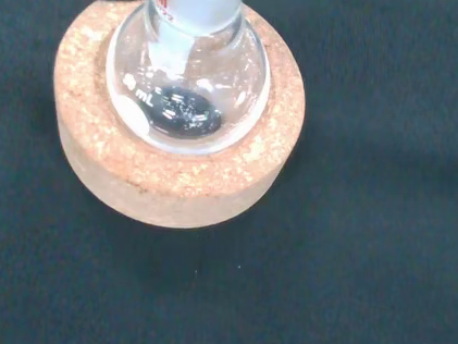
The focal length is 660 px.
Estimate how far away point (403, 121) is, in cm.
27.0
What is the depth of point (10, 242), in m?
0.207
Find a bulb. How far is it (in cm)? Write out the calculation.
Position in the image: (186, 61)
Endpoints: (106, 59), (261, 43)
Size in the image = √((261 - 106)² + (59 - 43)²) = 156 px
Real size ≈ 4.7 cm
Depth = focal length × real size / size in the image = 660 × 4.7 / 156 = 19.9 cm
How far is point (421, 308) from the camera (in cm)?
24.2
